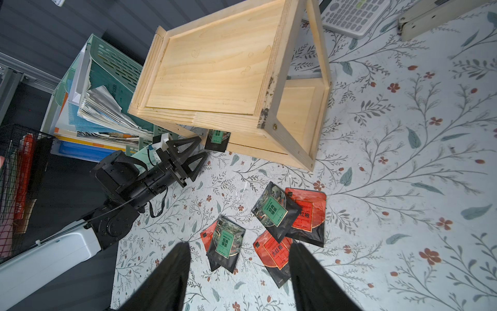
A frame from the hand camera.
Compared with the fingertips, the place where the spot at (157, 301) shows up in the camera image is lower.
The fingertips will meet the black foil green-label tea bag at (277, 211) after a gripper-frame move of 2.9 inches to the right, 6.9 inches down and 8.3 inches forward.
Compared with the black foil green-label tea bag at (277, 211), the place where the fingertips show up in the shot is lower.
